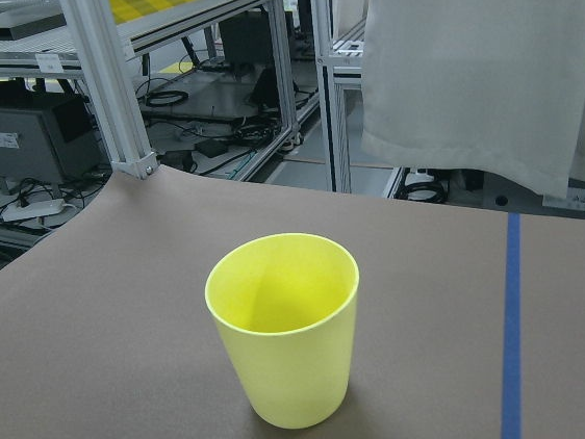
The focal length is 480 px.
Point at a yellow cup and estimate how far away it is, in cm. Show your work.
Pixel: (281, 293)
Edge pixels: (262, 238), (335, 410)
Apparent size = sqrt((335 - 262)**2 + (410 - 238)**2) = 187 px
Actual size ~ 10.3 cm
Distance = focal length * actual size / apparent size = 480 * 10.3 / 187 = 26.4 cm
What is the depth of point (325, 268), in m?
0.271
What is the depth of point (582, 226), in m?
0.404
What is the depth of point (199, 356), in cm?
31.6
